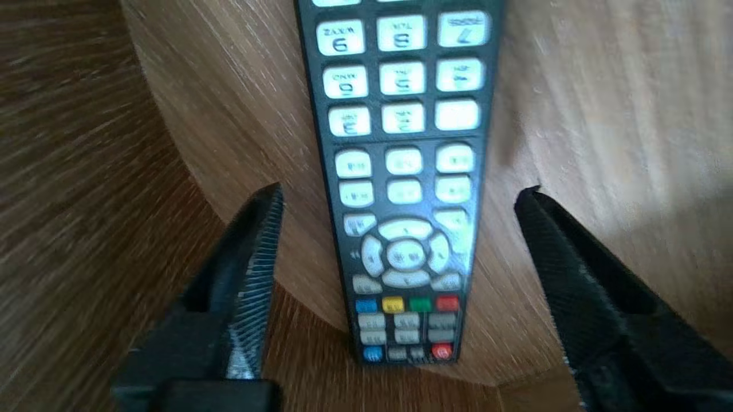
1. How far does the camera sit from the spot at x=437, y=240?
About 4.7 in.
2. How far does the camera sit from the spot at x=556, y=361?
About 7.4 in.
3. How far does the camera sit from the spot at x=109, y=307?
About 3.8 in.
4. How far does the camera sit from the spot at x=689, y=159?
About 5.2 in.
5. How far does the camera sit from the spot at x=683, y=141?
About 5.1 in.
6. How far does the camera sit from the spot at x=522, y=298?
About 6.5 in.
